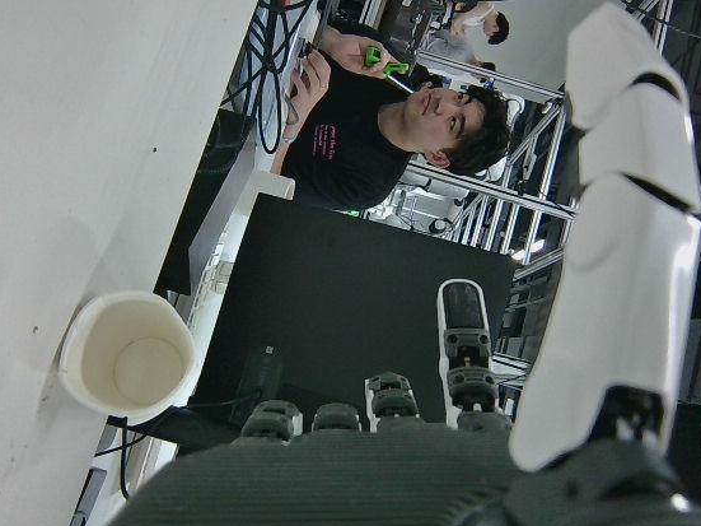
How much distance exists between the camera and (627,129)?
8.7 cm

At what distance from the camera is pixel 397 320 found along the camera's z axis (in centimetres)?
66.2

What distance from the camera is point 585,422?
74mm

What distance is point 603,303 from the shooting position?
0.078 meters

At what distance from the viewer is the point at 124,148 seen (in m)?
0.368

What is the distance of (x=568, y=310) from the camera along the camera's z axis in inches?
3.26

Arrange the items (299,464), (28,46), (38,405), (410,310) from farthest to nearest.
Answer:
(410,310), (38,405), (28,46), (299,464)

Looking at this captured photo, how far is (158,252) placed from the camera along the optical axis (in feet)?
1.584

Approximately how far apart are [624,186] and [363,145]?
1367 millimetres

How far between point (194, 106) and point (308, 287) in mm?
270

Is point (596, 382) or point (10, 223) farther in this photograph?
point (10, 223)

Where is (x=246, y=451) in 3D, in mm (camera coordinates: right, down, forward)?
(-17, 30, 93)

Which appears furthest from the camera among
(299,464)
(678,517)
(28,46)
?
(28,46)

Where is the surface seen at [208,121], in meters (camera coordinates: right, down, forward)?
(-0.124, -0.122, 0.512)

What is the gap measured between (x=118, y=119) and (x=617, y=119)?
12.76 inches

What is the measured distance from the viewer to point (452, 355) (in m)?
0.208

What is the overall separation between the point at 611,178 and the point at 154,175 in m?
0.391

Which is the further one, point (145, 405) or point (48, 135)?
point (145, 405)

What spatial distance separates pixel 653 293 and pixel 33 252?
303 millimetres

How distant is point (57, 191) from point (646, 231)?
30.2 centimetres

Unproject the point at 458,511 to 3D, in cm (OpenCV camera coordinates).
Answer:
(1.5, 3.4, 8.1)

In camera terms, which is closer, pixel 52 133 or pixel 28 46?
pixel 28 46

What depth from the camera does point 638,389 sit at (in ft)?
0.238
